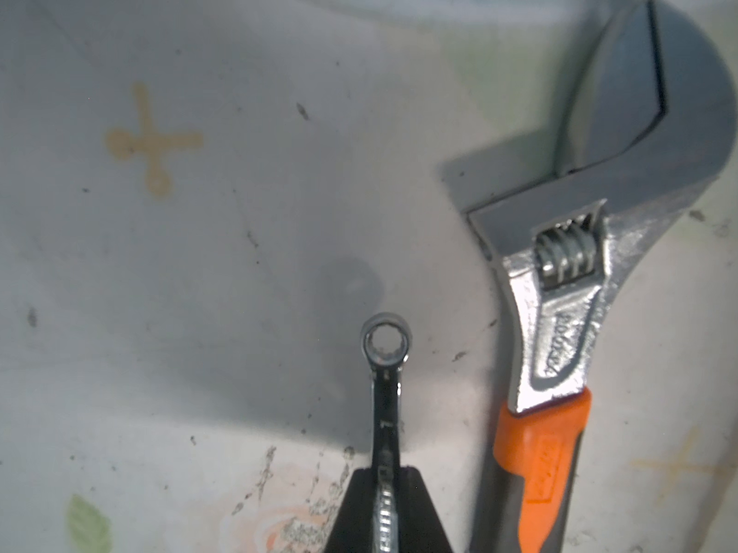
Point x=505, y=520 — depth? (in cm) Digits only.
9.4

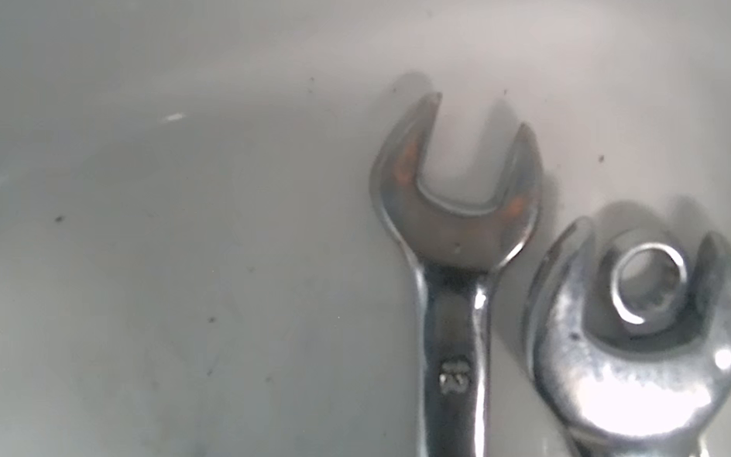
Point x=193, y=169 — depth? (in cm) Digits only.
8.9

